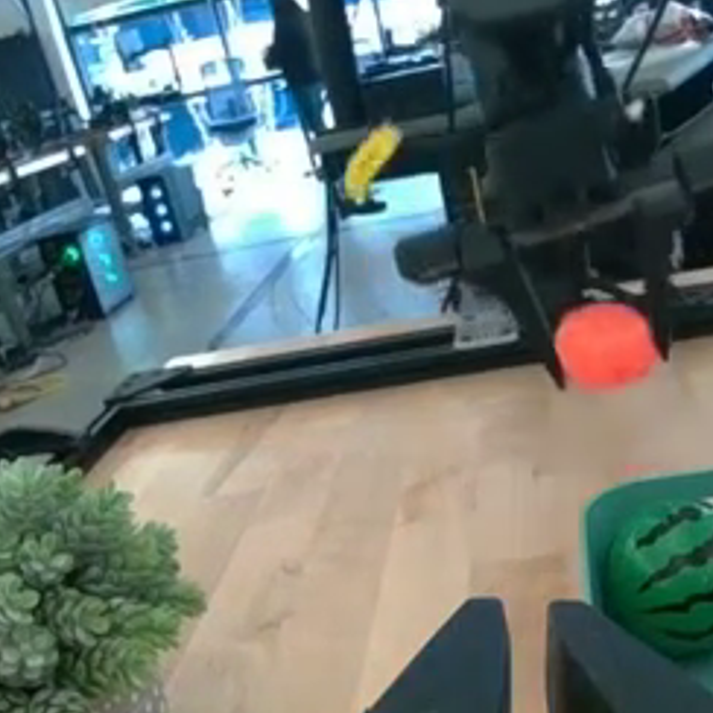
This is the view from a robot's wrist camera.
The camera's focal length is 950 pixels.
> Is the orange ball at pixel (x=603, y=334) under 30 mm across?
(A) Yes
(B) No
(B)
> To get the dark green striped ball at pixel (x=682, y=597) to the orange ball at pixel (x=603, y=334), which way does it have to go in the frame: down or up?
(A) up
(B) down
(A)
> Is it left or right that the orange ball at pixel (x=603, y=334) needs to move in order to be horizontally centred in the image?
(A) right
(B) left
(B)
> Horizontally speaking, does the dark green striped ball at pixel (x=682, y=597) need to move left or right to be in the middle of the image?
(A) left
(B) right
(A)
